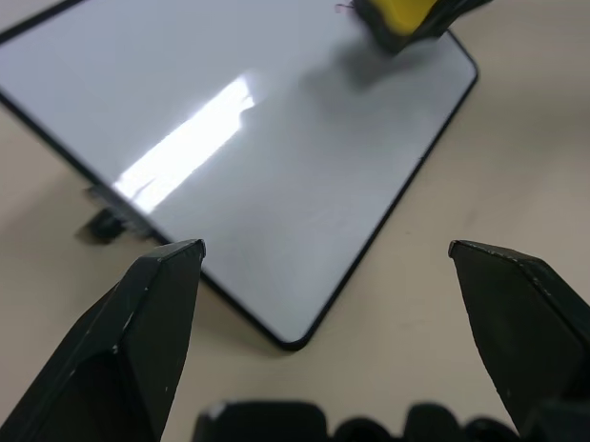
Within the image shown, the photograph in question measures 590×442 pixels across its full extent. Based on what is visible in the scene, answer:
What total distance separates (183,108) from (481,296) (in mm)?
169

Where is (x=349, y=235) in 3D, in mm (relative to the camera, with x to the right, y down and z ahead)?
(34, 9, 238)

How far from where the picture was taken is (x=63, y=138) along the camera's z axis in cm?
16.4

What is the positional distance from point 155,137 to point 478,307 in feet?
0.529

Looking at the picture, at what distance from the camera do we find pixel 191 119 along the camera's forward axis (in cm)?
19.8

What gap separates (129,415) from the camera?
6.5cm

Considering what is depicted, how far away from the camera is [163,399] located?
0.072m

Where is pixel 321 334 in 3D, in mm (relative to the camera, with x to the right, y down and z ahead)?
(15, 64, 210)

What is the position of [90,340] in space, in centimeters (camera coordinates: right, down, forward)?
(-3.3, 1.9, 5.9)

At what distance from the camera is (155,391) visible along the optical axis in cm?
6.8

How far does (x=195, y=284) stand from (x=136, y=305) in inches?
1.28

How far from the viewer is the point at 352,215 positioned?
24.2 centimetres

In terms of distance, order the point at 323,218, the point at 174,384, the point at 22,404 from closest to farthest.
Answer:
the point at 22,404 < the point at 174,384 < the point at 323,218

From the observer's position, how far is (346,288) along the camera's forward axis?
228 millimetres

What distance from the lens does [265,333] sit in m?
0.202

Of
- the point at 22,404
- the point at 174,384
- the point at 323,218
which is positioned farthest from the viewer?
the point at 323,218

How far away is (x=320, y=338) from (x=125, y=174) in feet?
0.434

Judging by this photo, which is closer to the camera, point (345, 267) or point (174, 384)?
point (174, 384)

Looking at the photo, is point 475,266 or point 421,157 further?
point 421,157

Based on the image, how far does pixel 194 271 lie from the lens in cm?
9.7

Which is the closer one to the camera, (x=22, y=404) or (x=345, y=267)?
(x=22, y=404)
